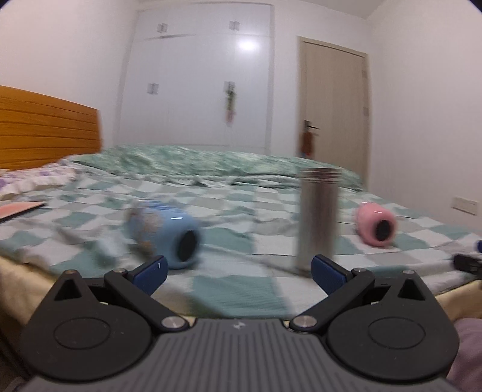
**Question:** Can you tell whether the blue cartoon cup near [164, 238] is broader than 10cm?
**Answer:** no

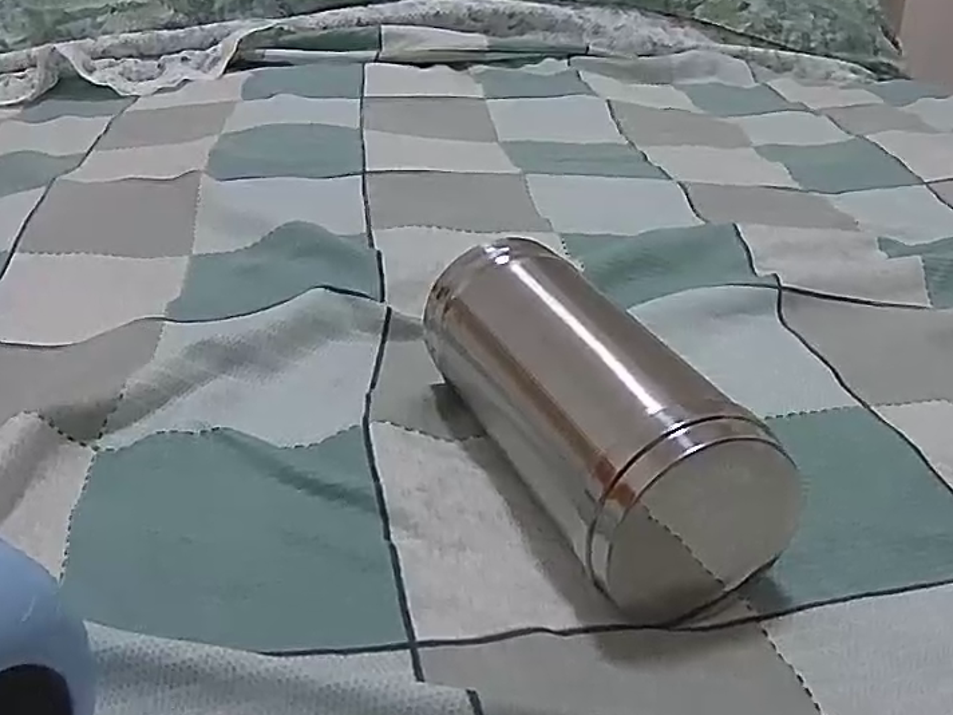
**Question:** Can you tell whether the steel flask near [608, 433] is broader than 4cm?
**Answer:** yes

